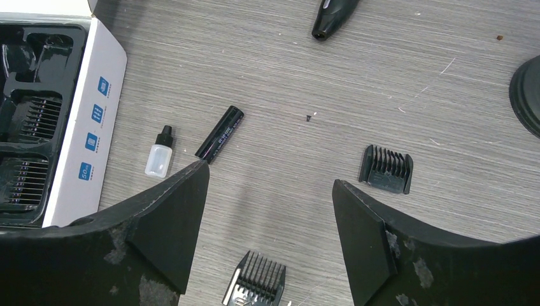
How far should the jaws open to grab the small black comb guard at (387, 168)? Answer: Around 0.050 m
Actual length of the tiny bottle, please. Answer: Around 0.054 m
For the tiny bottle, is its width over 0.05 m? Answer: No
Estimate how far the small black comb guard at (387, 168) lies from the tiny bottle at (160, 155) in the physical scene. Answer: Around 0.230 m
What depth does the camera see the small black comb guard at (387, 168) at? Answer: Around 0.277 m
